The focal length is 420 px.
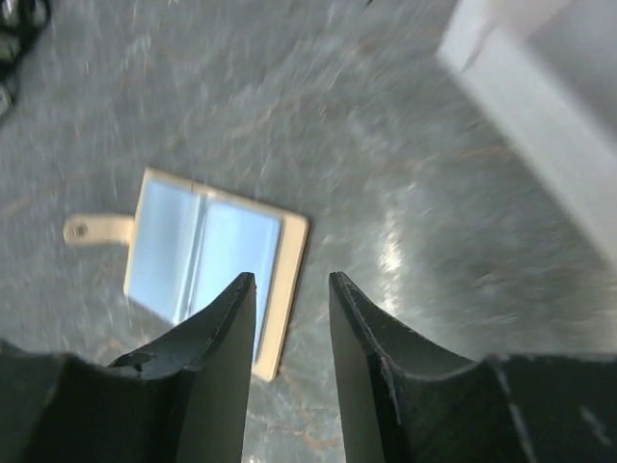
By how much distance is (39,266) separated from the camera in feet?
1.383

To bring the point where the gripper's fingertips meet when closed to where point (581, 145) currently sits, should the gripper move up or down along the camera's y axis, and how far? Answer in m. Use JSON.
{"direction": "up", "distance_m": 0.046}

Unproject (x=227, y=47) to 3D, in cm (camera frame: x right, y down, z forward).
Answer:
(-5.5, -12.4, 27.8)

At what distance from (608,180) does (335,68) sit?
5.85 inches

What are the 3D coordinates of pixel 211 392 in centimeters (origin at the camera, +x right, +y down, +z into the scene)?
(-1.7, 2.9, 7.3)

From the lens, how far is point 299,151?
24.7 centimetres

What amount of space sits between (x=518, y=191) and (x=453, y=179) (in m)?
0.028

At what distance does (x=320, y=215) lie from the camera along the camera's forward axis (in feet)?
0.787

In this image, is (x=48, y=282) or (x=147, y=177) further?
(x=48, y=282)

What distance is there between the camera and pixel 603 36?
6.60 inches

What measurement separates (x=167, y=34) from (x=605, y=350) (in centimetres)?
33.2

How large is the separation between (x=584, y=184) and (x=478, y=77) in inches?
2.15

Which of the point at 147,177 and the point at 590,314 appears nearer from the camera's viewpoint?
the point at 590,314

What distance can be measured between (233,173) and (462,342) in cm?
17.1

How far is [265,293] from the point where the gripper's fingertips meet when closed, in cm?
10.5

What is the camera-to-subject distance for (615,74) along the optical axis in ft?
0.544

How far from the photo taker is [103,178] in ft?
1.167

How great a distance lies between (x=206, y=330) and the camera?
0.091 metres

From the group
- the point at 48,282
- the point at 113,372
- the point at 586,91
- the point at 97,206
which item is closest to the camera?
the point at 113,372

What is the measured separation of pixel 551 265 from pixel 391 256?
0.071 m

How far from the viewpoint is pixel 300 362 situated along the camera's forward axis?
248 millimetres

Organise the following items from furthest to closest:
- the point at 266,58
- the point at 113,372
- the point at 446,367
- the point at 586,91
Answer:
the point at 266,58, the point at 586,91, the point at 446,367, the point at 113,372

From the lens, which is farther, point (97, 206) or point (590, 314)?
point (97, 206)

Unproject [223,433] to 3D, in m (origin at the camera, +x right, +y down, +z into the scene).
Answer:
(-0.018, 0.042, 0.085)

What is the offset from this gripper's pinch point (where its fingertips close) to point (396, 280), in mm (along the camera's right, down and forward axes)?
(51, 7, 66)

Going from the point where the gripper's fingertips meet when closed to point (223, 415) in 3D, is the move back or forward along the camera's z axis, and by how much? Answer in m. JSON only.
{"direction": "back", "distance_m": 0.064}

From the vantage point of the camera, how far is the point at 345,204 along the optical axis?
23.1 cm
